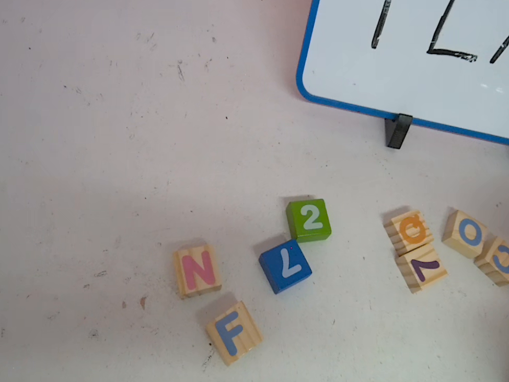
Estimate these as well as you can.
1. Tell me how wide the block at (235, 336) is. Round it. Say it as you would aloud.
three centimetres
